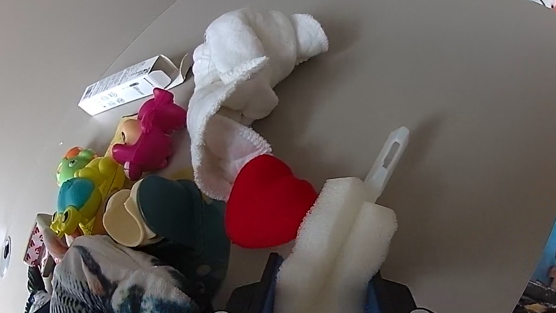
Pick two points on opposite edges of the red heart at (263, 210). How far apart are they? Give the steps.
Actual span ≈ 4.3 cm
Endpoints: (244, 246), (288, 166)
Span in pixels = √((288 - 244)² + (246 - 166)²) = 91 px
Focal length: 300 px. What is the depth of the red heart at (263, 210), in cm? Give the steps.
Distance from the camera = focal length × actual span / span in pixels = 300 × 4.3 / 91 = 14.2 cm
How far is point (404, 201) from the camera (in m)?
0.142
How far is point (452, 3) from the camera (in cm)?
19.1
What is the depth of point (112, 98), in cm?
25.1
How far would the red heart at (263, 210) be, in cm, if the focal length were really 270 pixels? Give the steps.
Distance from the camera = focal length × actual span / span in pixels = 270 × 4.3 / 91 = 12.8 cm
